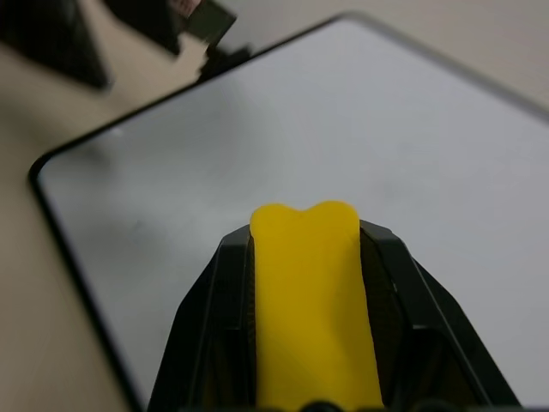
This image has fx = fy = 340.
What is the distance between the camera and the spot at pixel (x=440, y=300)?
0.065 meters.
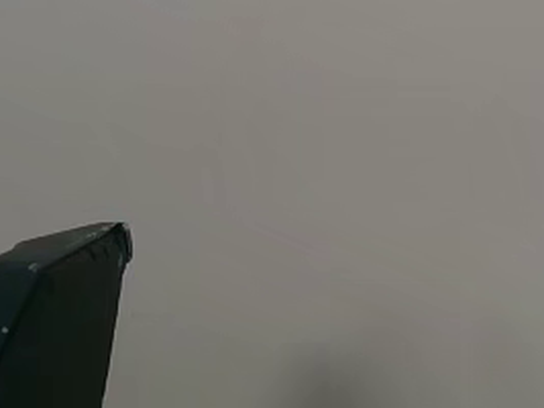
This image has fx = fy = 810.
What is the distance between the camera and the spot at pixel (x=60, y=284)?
0.082 meters.
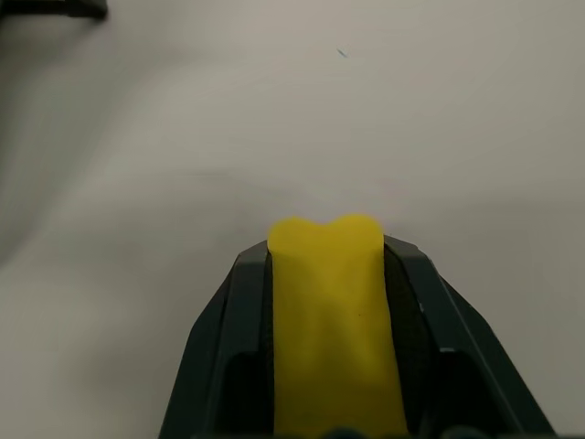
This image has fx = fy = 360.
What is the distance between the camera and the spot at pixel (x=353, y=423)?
0.072 meters.
